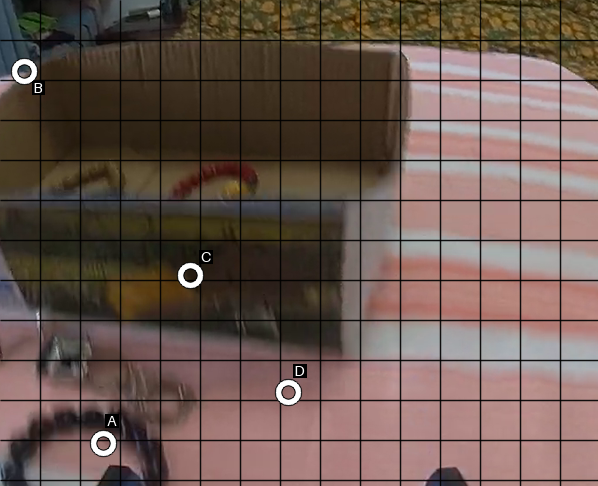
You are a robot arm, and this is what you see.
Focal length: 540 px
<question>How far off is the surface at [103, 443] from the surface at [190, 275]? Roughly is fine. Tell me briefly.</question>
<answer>Roughly 9 cm.</answer>
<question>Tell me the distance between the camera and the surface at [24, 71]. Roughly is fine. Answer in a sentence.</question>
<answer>The depth is 181 cm.</answer>
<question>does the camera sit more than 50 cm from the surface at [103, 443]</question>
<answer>no</answer>
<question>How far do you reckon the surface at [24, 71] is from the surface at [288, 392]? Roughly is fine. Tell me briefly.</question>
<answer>Close to 203 cm.</answer>
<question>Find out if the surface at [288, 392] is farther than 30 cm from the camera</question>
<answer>no</answer>
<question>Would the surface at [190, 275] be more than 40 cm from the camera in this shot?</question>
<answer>no</answer>
